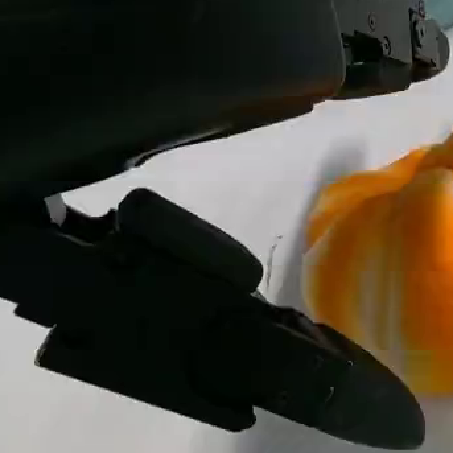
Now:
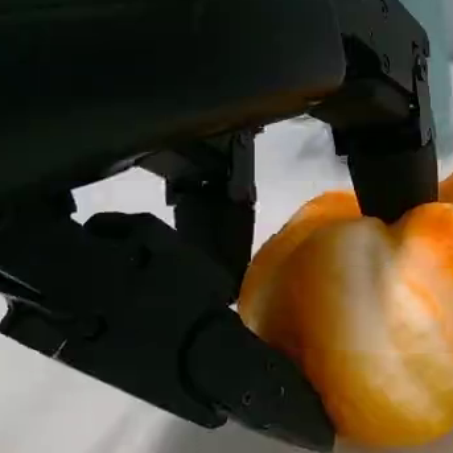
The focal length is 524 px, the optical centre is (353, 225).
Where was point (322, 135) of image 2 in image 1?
hidden
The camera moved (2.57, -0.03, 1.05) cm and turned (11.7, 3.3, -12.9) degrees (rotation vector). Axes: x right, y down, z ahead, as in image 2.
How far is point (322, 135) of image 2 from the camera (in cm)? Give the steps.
Same point in image 1: hidden, so can't triangulate
Depth: about 33.3 cm
